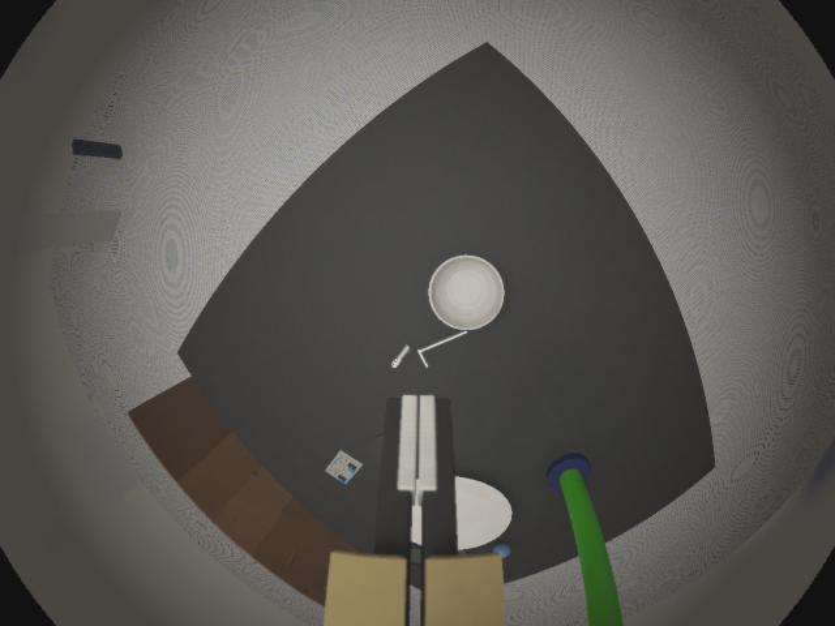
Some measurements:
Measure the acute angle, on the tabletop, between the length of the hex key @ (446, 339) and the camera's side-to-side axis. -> 26°
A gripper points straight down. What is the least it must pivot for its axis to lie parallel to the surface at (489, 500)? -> 70°
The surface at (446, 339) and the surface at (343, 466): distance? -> 0.354 meters
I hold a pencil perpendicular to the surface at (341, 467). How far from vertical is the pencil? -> 0°
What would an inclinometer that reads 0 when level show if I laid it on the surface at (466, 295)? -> 0°
